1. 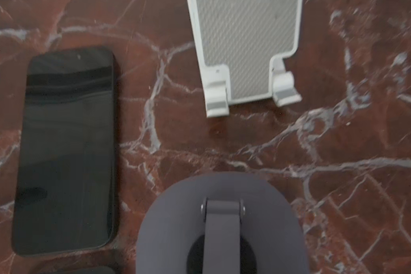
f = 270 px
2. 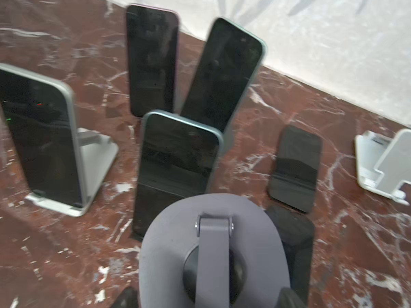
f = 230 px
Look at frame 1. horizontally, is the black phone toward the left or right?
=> left
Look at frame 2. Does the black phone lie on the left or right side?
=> right
